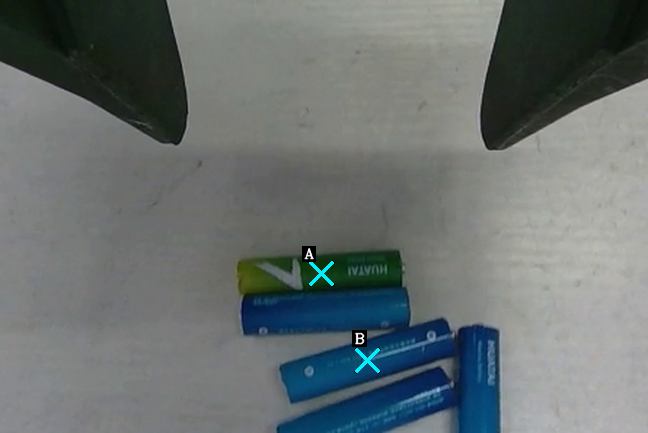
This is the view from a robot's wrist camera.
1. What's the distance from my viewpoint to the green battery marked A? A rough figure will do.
~6 inches
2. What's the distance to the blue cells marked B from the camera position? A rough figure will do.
~5 inches
